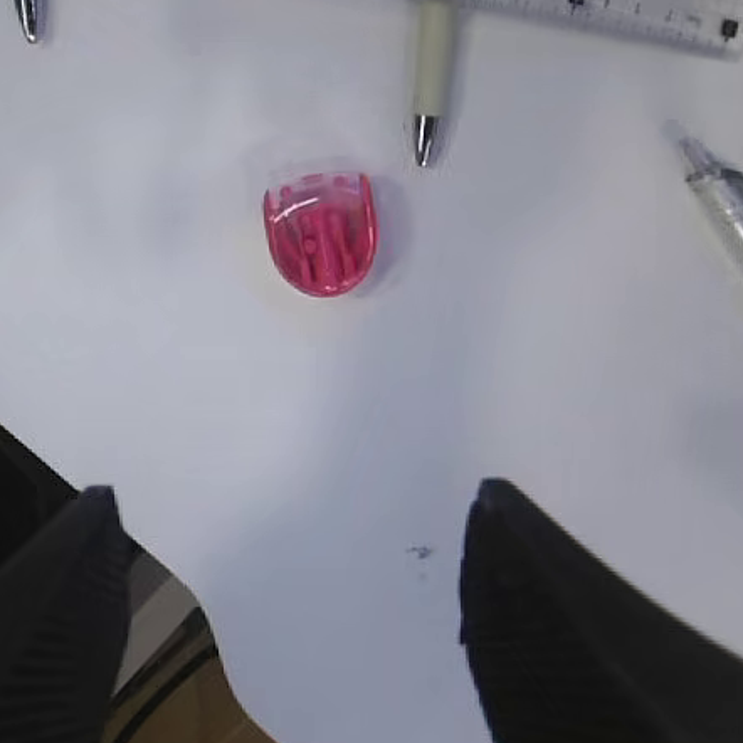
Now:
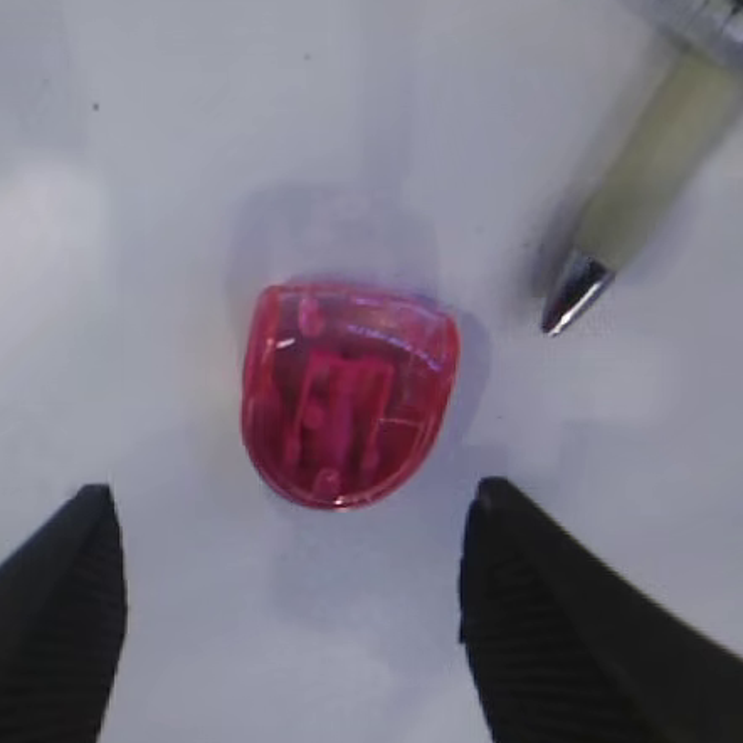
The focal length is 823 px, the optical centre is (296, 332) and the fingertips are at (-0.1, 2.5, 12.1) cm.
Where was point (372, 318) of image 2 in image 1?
[320, 186]
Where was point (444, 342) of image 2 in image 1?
[363, 185]
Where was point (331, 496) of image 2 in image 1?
[334, 287]
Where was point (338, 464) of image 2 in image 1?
[332, 269]
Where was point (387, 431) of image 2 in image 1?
[350, 241]
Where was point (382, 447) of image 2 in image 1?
[352, 252]
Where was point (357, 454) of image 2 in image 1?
[340, 260]
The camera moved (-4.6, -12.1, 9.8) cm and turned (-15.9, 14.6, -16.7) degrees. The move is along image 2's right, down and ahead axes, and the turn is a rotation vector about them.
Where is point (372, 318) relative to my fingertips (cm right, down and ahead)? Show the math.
Same point in image 1: (320, 186)
Lens distortion: small
Corrected for the turn = (320, 186) rotated by (15.9, -14.6, 16.7) degrees = (184, -89)
Shift in y = -89 - 318 = -407 px
Pixels from centre = -89 - 332 = -421 px
Depth = (focal length × move down - pixels from centre × move ahead) / shift = (823 × (-12.1) - (-421) × 9.8) / (-407) = (-9958.3 - (-4125.8)) / (-407) = -5832.5 / (-407) = 14.3 cm
Right of the camera = (x - centre x) × depth / focal length = (372 - 296) × 14.3 / 823 = 1.3 cm
Down from the camera = (y - centre y) × depth / focal length = (318 - 332) × 14.3 / 823 = -0.2 cm
From the fingertips = (right, down, depth) - fingertips = (1.3, -0.2, 14.3) - (-0.1, 2.5, 12.1) = (1.4, -2.7, 2.2) cm
Between the fingers? no
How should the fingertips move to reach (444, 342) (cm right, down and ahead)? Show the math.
Same point in image 1: (363, 185)
Lens distortion: small
Corrected for the turn = (363, 185) rotated by (15.9, -14.6, 16.7) degrees = (229, -72)
Shift in y = -72 - 342 = -414 px
Pixels from centre = -72 - 332 = -404 px
Depth = (focal length × move down - pixels from centre × move ahead) / shift = (823 × (-12.1) - (-404) × 9.8) / (-414) = (-9958.3 - (-3959.2)) / (-414) = -5999.1 / (-414) = 14.5 cm
Right of the camera = (x - centre x) × depth / focal length = (444 - 296) × 14.5 / 823 = 2.6 cm
Down from the camera = (y - centre y) × depth / focal length = (342 - 332) × 14.5 / 823 = 0.2 cm
From the fingertips = (right, down, depth) - fingertips = (2.6, 0.2, 14.5) - (-0.1, 2.5, 12.1) = (2.7, -2.3, 2.4) cm
Between the fingers? no
